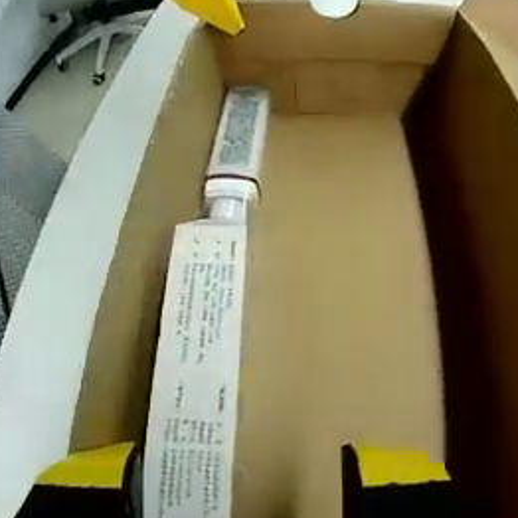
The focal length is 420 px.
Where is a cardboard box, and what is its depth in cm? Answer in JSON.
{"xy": [483, 293], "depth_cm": 17.0}
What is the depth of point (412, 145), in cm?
24.6
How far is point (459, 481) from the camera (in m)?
0.145
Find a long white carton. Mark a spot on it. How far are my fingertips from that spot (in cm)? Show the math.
Where the fingertips would meet: at (275, 435), depth ≈ 12.8 cm
Long white carton: at (192, 416), depth ≈ 11.9 cm
Ahead = object depth - fingertip depth = 11.9 - 12.8 = -0.9 cm
Right of the fingertips ≈ -2.6 cm
Down from the fingertips ≈ -1.0 cm
Straight-line distance = sqrt(ahead^2 + right^2 + down^2) = sqrt((-0.9)^2 + (-2.6)^2 + (-1.0)^2) = 2.9 cm
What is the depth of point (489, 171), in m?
0.170
